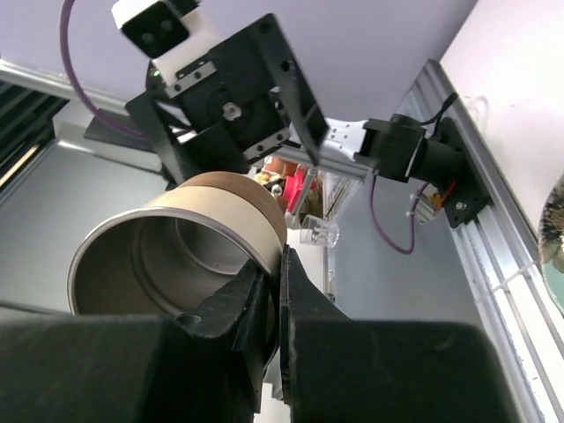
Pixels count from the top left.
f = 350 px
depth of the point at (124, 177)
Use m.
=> 3.08 m
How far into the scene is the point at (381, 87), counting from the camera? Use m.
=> 0.75 m
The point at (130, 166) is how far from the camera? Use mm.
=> 3169 mm
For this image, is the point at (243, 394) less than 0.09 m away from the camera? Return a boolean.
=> true
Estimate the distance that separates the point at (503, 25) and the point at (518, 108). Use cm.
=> 16 cm
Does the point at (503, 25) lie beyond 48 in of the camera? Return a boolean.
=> false
